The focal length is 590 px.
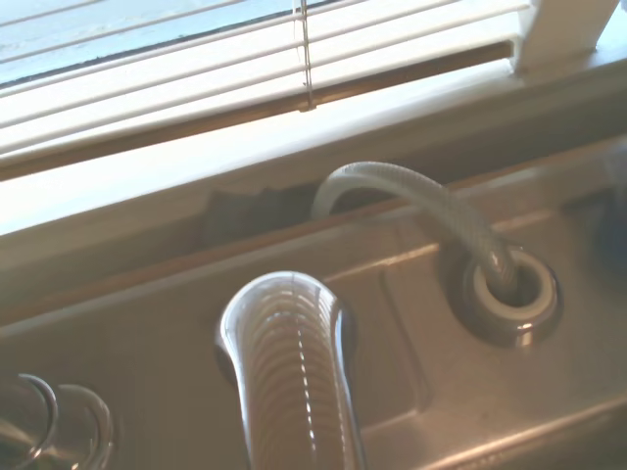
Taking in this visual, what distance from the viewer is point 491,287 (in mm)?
257

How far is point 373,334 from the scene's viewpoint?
25.9 centimetres

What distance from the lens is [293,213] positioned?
1.455ft

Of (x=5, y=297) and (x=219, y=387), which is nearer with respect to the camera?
(x=219, y=387)

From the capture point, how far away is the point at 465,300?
0.860 feet

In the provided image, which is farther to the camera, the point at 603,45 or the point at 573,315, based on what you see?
the point at 603,45

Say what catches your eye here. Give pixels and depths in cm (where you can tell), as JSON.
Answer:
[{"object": "round deck fitting", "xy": [509, 289], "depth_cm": 25.5}, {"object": "chrome lever", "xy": [295, 372]}]

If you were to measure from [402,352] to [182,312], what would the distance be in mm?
100

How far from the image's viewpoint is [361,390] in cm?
24.9

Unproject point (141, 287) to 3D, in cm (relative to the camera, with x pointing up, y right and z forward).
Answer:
(-2.3, -8.4, 27.6)

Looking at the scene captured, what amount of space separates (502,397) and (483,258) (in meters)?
0.058

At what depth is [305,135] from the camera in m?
0.401

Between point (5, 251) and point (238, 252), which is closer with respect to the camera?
point (238, 252)

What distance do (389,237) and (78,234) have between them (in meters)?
0.231

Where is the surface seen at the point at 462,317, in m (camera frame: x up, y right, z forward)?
(-0.035, 0.062, 0.261)

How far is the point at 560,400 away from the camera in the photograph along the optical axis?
0.245 meters

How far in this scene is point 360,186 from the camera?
29.4 cm

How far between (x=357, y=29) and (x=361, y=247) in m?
0.135
